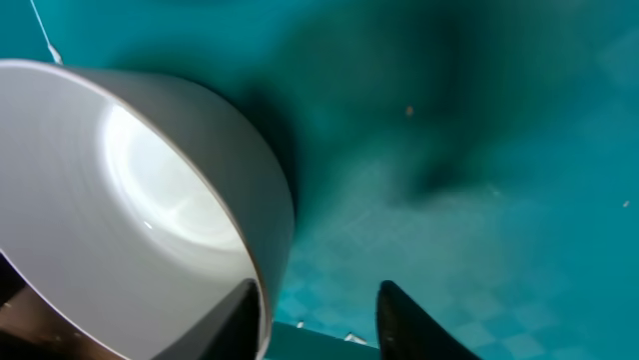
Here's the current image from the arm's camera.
I need the depth offset of the bowl near (131, 190) relative to point (466, 75), please.

5.1 cm

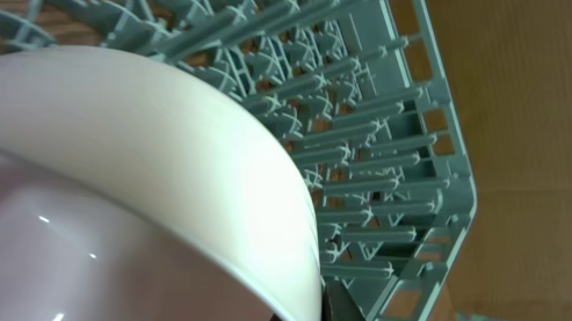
I need the depth offset of point (22, 16) relative to the white-pinkish bowl near (123, 188), please.

15.5 cm

